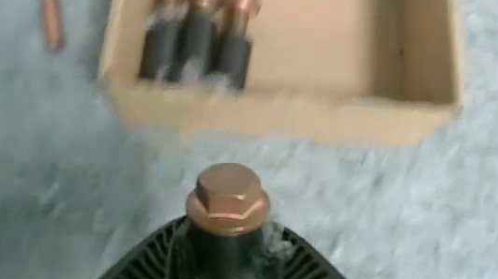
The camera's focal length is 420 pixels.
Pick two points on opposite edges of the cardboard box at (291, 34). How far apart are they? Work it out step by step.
Real size ≈ 15.7 cm
Edge pixels: (106, 34), (458, 34)
Size in pixels = 458 − 106 = 352 px
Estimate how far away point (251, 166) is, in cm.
21.7
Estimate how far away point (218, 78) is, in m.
0.210
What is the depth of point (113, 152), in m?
0.214
